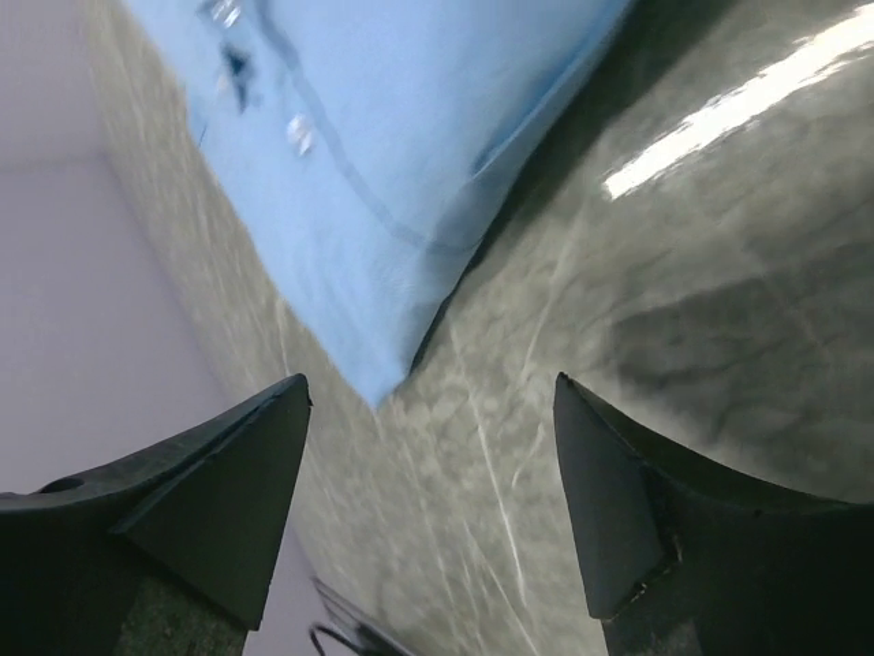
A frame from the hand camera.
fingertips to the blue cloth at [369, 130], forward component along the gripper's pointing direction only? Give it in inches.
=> 2.1 inches.
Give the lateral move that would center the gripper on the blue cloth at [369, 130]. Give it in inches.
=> 0.7 inches left.
